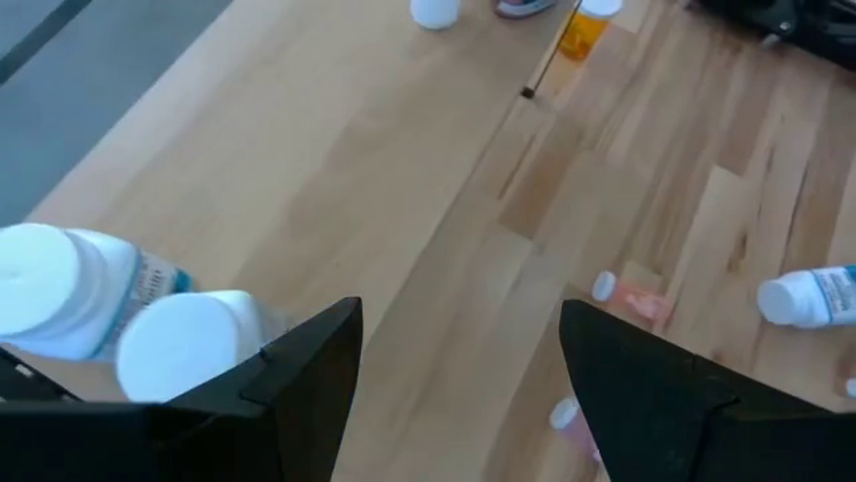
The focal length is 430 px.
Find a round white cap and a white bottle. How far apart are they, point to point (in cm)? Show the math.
Round white cap: at (40, 255), depth ≈ 14.7 cm
White bottle: at (82, 279), depth ≈ 15.0 cm
Difference across the image ≈ 1.4 cm
Depth difference = 15.0 - 14.7 = 0.3 cm
Total distance = √(difference across the image² + depth difference²) = √(1.4² + 0.3²) = 1.4 cm
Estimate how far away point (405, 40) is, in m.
0.29
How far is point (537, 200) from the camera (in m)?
0.42
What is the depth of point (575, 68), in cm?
47.3
